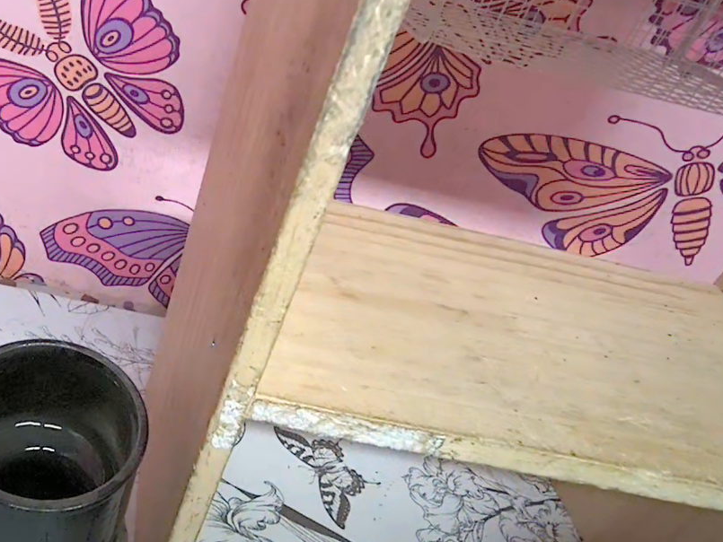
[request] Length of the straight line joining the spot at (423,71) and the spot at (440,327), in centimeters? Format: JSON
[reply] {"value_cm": 31}
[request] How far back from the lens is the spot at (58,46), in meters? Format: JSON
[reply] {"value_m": 0.47}
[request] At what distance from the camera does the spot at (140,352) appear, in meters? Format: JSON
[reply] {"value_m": 0.55}
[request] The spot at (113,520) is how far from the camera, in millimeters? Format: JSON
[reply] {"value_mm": 243}
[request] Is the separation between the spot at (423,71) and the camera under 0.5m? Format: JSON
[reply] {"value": false}
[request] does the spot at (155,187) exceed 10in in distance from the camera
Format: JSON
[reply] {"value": true}
